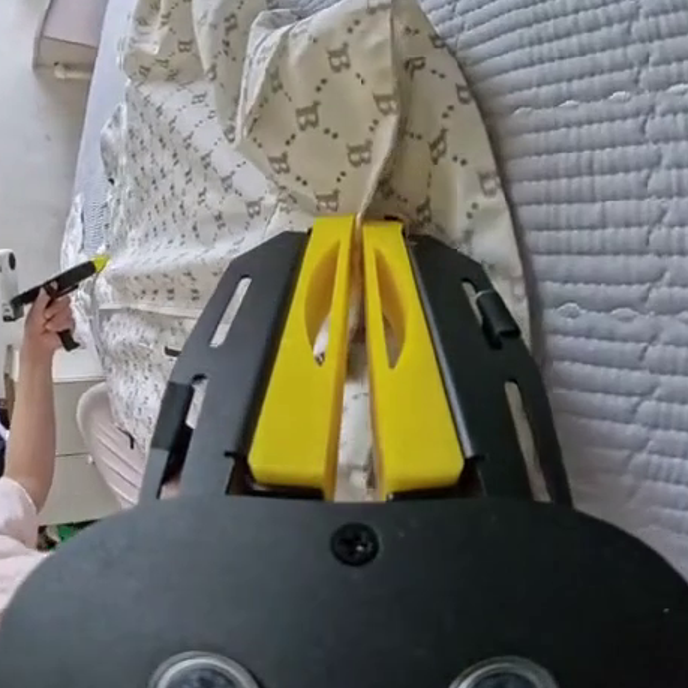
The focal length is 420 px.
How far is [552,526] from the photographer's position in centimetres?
5.4

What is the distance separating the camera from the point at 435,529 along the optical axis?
55mm

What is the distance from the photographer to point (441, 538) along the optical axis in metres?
0.05

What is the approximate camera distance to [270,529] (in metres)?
0.06

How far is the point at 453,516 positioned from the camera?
5.6 centimetres
